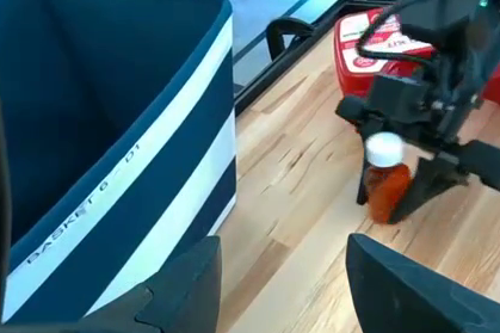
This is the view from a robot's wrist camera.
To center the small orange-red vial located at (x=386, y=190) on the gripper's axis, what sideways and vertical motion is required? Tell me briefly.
Shift 13 centimetres to the right and 9 centimetres down.
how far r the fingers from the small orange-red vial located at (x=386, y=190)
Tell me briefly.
Estimated at 32 centimetres.
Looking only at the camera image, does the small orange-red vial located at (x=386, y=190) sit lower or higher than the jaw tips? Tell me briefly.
In the camera image, the small orange-red vial located at (x=386, y=190) appears higher than the jaw tips.
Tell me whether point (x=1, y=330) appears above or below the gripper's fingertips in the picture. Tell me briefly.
In the picture, point (x=1, y=330) is below the gripper's fingertips.
